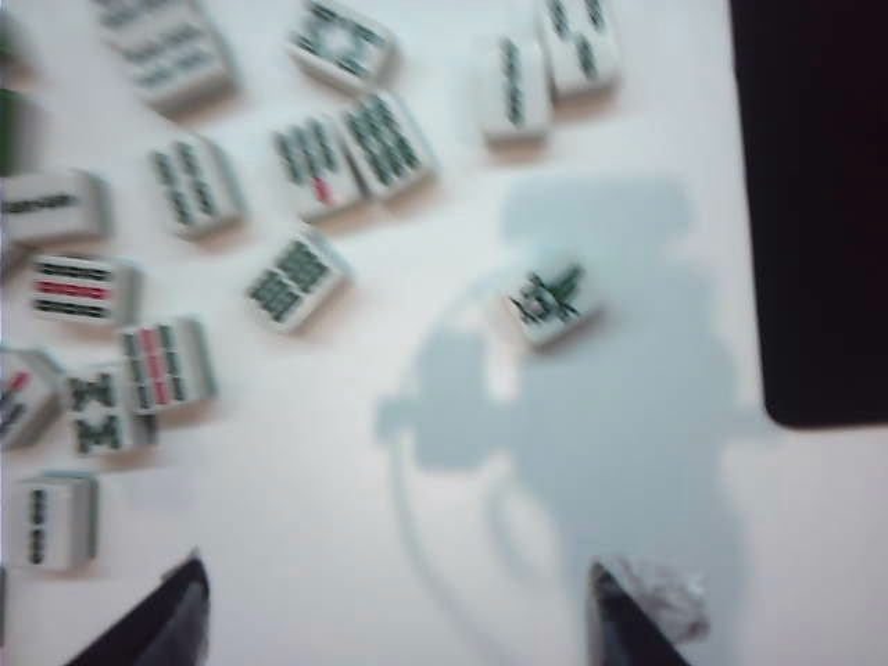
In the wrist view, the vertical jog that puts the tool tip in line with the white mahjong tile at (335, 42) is 5 cm up.
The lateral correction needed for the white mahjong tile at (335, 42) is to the left.
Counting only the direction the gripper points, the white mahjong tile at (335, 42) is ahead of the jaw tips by 27 cm.
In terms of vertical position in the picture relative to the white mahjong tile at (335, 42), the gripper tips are further down.
